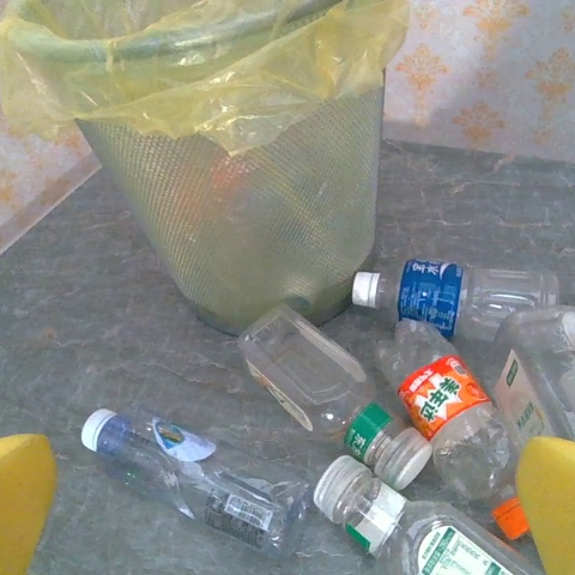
Would the green-and-white labelled bottle seen at (x=412, y=533) remain out ahead of the end effector after it moves 20 centimetres forward? (Y/N)
N

Camera frame question: should the TCP go up or down to point at the green-and-white labelled bottle seen at (x=412, y=533)? Tell me briefly.
Down.

Is the gap between the fingertips and the blue-labelled bottle seen at (x=454, y=295) smaller than 19 centimetres? (Y/N)
N

